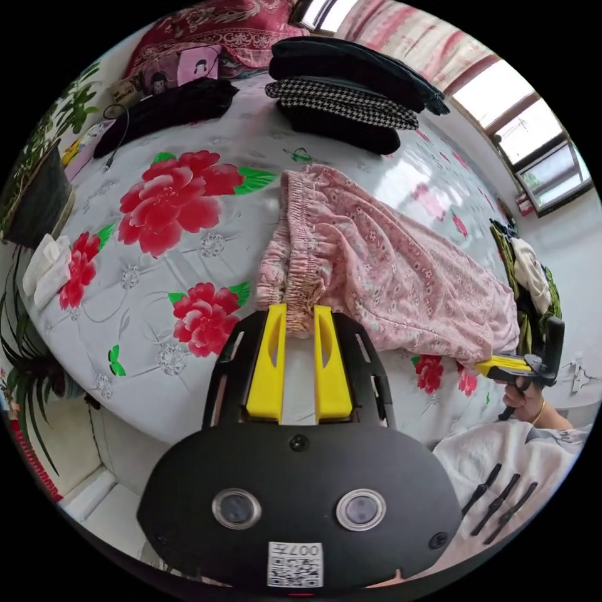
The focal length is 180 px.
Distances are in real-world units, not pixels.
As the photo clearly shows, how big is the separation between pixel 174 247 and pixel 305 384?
0.823 ft

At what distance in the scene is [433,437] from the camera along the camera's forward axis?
232 millimetres

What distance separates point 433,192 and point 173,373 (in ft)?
2.542

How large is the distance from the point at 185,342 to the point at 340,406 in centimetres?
19.2

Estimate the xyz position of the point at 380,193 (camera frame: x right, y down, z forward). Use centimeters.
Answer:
(17.2, -24.5, 31.9)

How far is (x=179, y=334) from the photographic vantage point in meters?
0.179

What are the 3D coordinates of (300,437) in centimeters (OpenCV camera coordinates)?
(-0.1, 4.4, 4.9)

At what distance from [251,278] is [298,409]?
175 mm

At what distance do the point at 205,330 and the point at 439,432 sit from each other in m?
0.463

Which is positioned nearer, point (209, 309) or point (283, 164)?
point (209, 309)

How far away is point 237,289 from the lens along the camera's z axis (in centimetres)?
20.9

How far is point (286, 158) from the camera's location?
27.1 centimetres

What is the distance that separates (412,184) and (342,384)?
569 millimetres

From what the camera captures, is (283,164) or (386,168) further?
(386,168)

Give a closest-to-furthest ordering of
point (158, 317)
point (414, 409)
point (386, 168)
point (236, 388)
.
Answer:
point (236, 388) → point (158, 317) → point (414, 409) → point (386, 168)

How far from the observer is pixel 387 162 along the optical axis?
14.60 inches

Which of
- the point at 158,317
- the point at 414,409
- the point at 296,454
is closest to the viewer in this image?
the point at 296,454

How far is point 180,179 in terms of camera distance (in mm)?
210

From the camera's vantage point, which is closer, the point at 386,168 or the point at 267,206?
the point at 267,206

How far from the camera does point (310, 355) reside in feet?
0.713

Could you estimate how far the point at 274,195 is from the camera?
247mm

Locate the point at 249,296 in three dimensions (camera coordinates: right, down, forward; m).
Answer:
(-0.065, -0.012, 0.211)

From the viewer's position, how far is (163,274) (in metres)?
0.186
